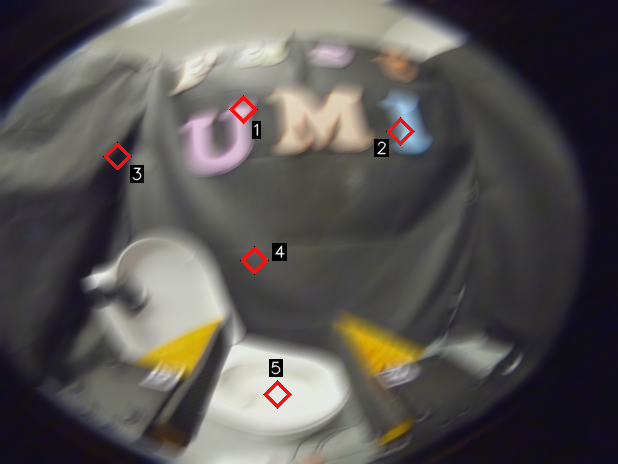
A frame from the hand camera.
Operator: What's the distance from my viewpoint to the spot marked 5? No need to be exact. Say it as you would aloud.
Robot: three hundred fifty-seven millimetres
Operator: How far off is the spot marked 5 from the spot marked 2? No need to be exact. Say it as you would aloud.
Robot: one thousand forty-seven millimetres
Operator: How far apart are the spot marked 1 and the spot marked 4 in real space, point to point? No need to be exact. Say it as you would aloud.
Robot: six hundred fifty-six millimetres
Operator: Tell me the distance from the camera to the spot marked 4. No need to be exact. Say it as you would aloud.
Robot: seven hundred twenty-seven millimetres
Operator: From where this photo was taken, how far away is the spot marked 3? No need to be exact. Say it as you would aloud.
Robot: five hundred forty millimetres
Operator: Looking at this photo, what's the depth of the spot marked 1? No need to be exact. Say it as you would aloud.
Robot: six hundred thirty-eight millimetres
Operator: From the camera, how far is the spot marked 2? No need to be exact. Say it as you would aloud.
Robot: six hundred eighty-five millimetres
